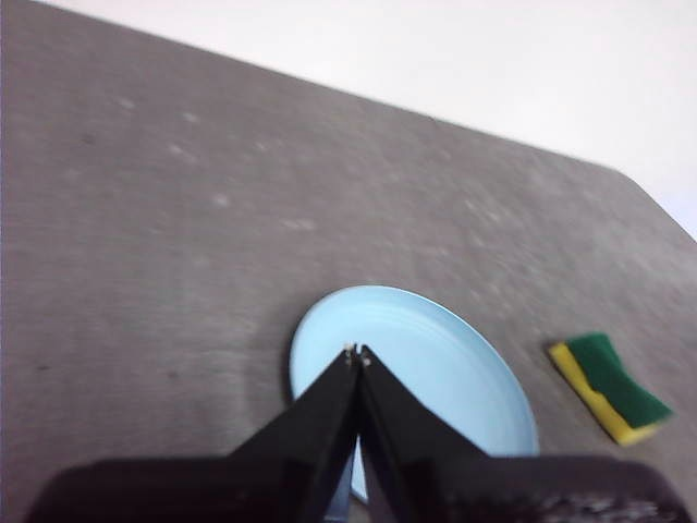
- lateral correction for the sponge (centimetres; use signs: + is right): 24.3
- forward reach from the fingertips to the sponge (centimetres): 25.7
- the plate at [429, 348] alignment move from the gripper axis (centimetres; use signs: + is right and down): [6.4, 15.3]
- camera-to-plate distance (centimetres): 43.8
